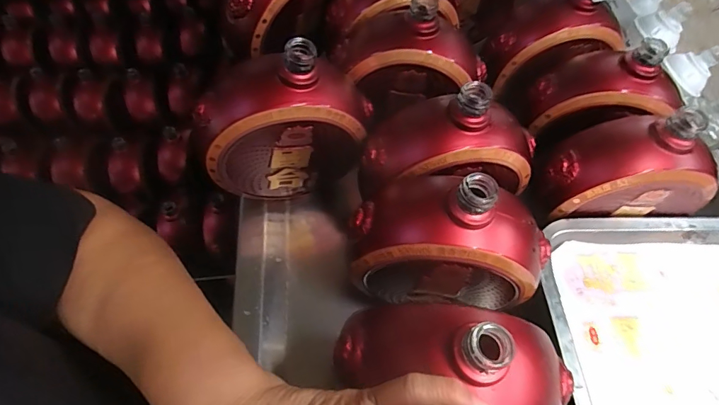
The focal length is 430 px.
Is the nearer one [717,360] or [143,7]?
[717,360]

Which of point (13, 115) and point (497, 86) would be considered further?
point (13, 115)

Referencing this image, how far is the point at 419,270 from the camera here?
279 millimetres

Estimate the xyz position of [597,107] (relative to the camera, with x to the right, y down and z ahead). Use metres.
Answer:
(0.200, -0.080, 0.358)

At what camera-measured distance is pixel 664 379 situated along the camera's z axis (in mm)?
309

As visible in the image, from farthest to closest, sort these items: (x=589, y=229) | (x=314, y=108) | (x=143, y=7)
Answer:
(x=143, y=7), (x=589, y=229), (x=314, y=108)

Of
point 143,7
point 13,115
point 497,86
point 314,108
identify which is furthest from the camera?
point 143,7

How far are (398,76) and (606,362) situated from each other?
271 millimetres

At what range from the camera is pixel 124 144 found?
739 millimetres

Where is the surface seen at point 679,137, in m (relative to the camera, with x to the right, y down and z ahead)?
(0.229, -0.047, 0.305)

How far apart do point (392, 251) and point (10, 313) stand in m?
0.212

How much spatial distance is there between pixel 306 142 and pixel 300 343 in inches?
6.43

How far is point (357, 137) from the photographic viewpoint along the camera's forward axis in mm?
339

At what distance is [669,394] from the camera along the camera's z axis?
0.304 m

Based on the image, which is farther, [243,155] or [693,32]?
[693,32]

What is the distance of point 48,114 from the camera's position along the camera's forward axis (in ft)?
2.785

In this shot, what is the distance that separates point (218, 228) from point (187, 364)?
0.496 metres

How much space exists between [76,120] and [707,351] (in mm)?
1020

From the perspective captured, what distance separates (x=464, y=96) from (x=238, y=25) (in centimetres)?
23.1

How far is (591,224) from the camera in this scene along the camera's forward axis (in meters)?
0.350

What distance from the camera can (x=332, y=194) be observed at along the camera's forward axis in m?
0.431

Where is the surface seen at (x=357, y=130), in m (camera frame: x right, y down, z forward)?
(-0.002, -0.056, 0.333)

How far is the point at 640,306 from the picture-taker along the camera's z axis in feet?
1.101
